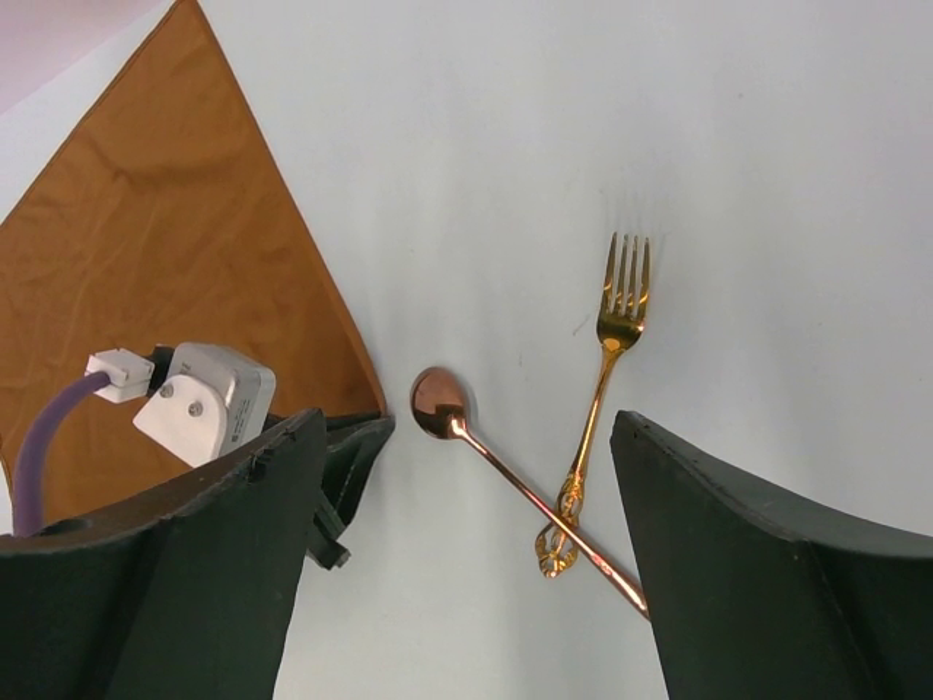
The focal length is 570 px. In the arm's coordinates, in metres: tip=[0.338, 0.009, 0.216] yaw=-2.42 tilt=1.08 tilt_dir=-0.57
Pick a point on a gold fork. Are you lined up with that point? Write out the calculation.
Gold fork: pixel (605, 365)
Going straight down, the gripper lands at: (630, 421)
Offset right in the image ≈ -0.013 m
Offset up in the image ≈ 0.032 m
Image right, in the arm's axes = (cos(yaw), sin(yaw)) = (cos(-2.42), sin(-2.42)) = (-0.751, -0.661)
Image up, in the arm's axes = (-sin(yaw), cos(yaw)) = (0.661, -0.751)
Move = offset right × image right + offset up × image up = -0.013 × (-0.751, -0.661) + 0.032 × (0.661, -0.751) = (0.031, -0.015) m
Target = tip + move = (0.338, 0.009) + (0.031, -0.015) = (0.369, -0.006) m
Length of the move = √(0.031² + (-0.015)²) = 0.034 m
Lined up (within 0.02 m)? 0.034 ≥ 0.02, so no
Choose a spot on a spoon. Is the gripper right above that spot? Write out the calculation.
Spoon: pixel (438, 401)
Going straight down, the gripper lands at: (630, 421)
Offset right in the image ≈ -0.123 m
Offset up in the image ≈ 0.013 m
Image right, in the arm's axes = (cos(yaw), sin(yaw)) = (cos(-2.42), sin(-2.42)) = (-0.751, -0.661)
Image up, in the arm's axes = (-sin(yaw), cos(yaw)) = (0.661, -0.751)
Move = offset right × image right + offset up × image up = -0.123 × (-0.751, -0.661) + 0.013 × (0.661, -0.751) = (0.101, 0.072) m
Target = tip + move = (0.338, 0.009) + (0.101, 0.072) = (0.439, 0.081) m
Length of the move = √(0.101² + 0.072²) = 0.124 m
Lined up (within 0.02 m)? 0.124 ≥ 0.02, so no
